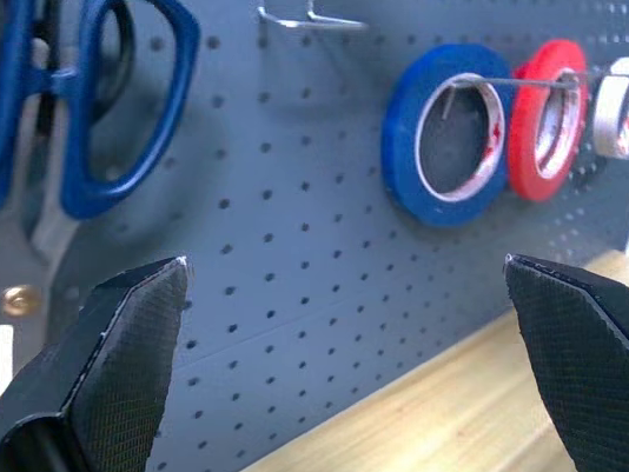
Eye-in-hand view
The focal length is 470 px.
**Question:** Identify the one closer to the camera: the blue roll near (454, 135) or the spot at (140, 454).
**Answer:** The spot at (140, 454).

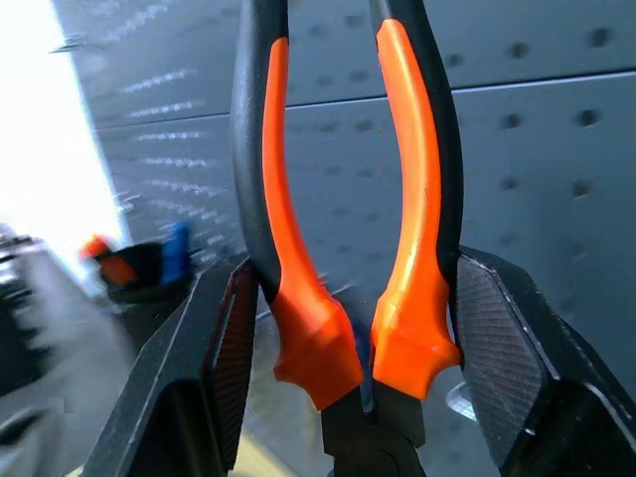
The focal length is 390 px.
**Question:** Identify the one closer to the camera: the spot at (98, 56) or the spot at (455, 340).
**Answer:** The spot at (455, 340).

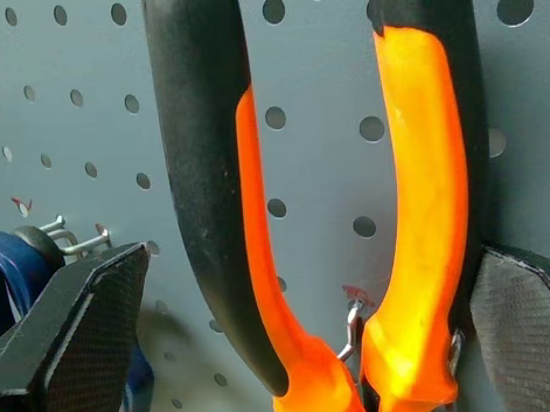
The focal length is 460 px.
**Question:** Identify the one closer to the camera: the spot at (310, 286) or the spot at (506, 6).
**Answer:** The spot at (506, 6).

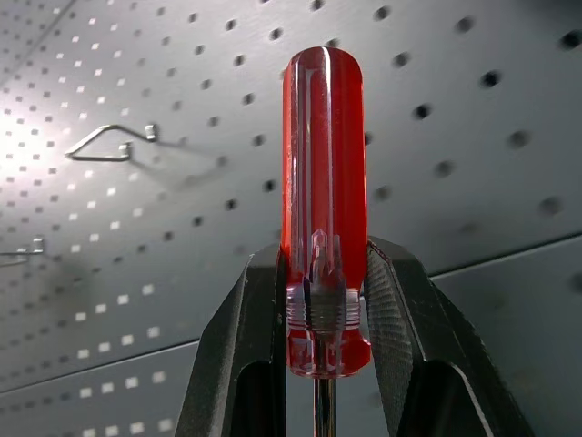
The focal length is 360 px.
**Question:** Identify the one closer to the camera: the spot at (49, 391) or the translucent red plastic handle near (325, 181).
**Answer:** The translucent red plastic handle near (325, 181).

